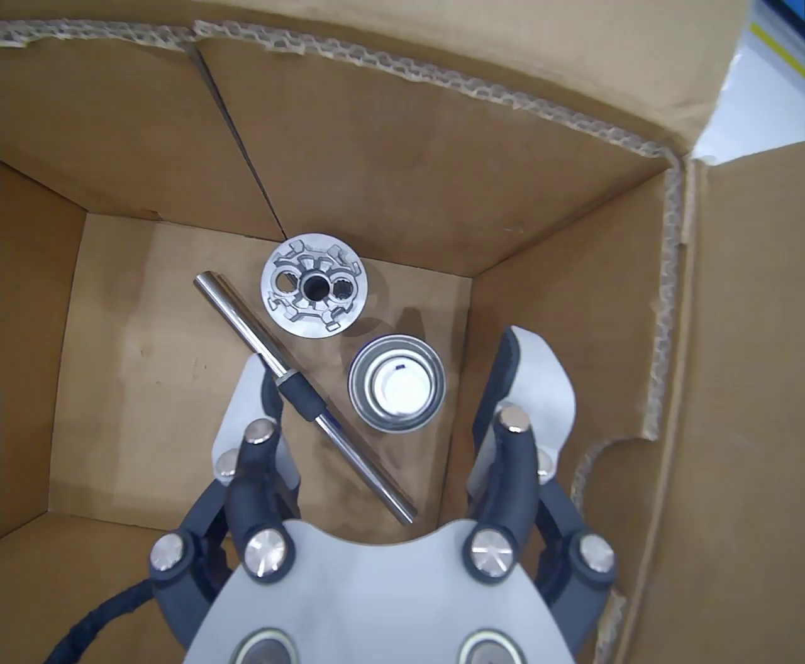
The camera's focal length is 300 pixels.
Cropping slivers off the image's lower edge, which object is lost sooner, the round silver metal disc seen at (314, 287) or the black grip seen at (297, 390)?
the black grip
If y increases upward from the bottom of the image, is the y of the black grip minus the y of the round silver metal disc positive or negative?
negative
